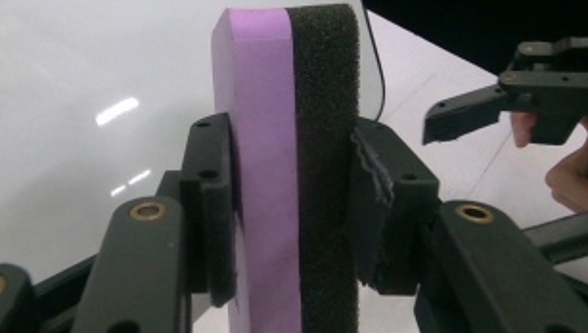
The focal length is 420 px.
Order the surface at (156, 110) and the surface at (510, 136) by distance to the camera: which is closest? Use a full sentence.
Comparing how far the surface at (156, 110) and the surface at (510, 136) are from the camera, the nearer is the surface at (156, 110).
Order the surface at (257, 198) and the surface at (106, 270) by distance to the camera: which is closest? Use a full sentence.
Comparing how far the surface at (257, 198) and the surface at (106, 270) are from the camera, the nearer is the surface at (106, 270).
Order the surface at (355, 217) and the surface at (460, 67) by distance to the camera: which is closest? Use a full sentence.
Comparing how far the surface at (355, 217) and the surface at (460, 67) are from the camera, the nearer is the surface at (355, 217).
Guess how far the eraser at (286, 199) is from the lens. Use a full sentence.
The range from the camera to the eraser at (286, 199) is 4.0 inches.
